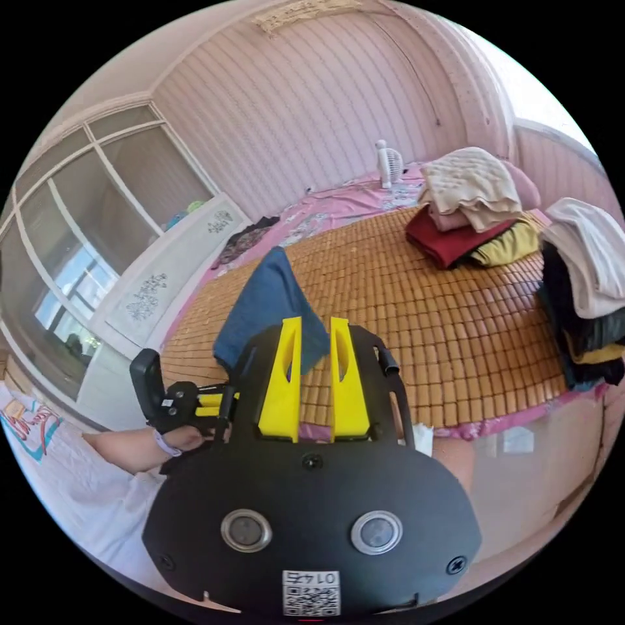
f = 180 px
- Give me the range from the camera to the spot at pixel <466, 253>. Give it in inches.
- About 13.3 in
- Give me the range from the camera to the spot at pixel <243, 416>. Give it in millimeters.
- About 60 mm
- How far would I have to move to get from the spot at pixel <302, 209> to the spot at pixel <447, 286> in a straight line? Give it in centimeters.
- About 135.6 cm
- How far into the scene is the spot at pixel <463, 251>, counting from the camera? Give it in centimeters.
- About 33.1 cm
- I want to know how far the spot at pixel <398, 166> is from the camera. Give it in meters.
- About 0.804 m
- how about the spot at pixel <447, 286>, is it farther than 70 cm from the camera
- No
